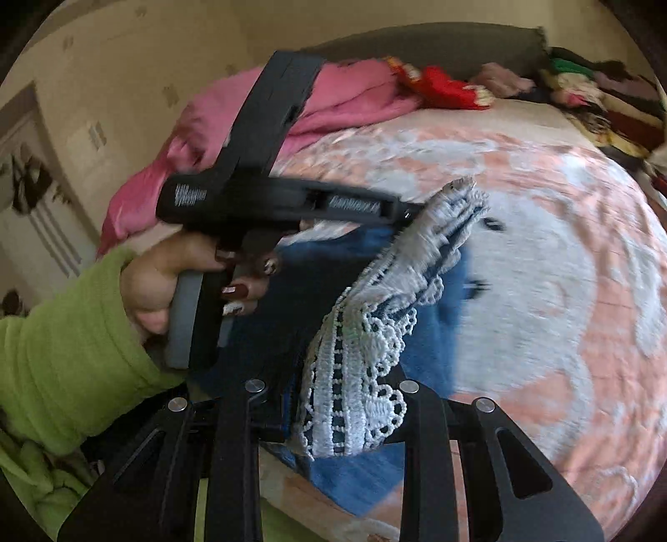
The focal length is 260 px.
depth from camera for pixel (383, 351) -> Around 89 mm.
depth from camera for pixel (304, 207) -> Around 116 mm.
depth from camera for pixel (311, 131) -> Around 720 mm.
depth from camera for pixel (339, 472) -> Around 132 mm.
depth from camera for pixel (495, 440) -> Around 50 mm.
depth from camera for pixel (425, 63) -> Around 1313 mm.
